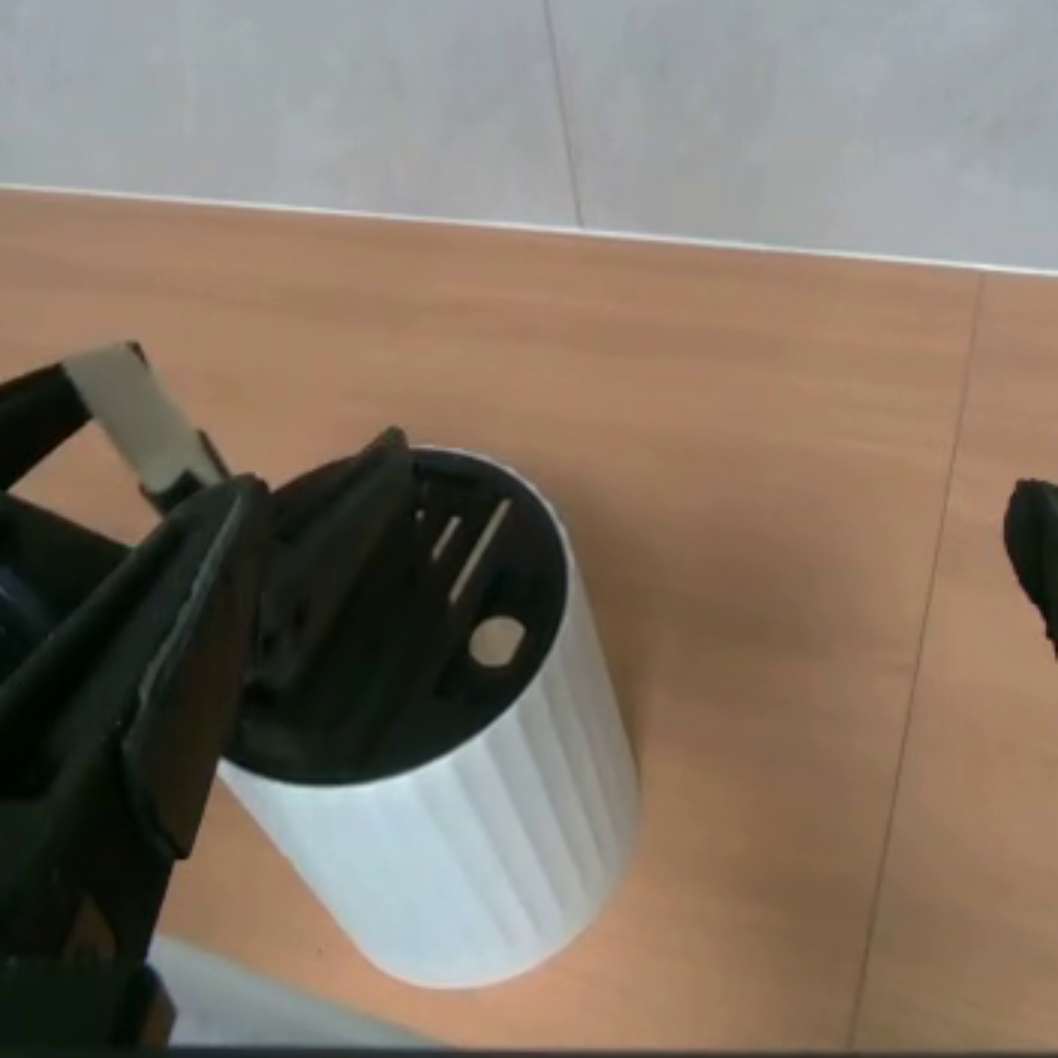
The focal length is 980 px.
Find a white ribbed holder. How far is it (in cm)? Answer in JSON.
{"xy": [461, 858], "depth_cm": 36.3}
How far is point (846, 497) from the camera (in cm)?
61.7
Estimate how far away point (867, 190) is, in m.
0.646
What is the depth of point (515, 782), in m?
0.355
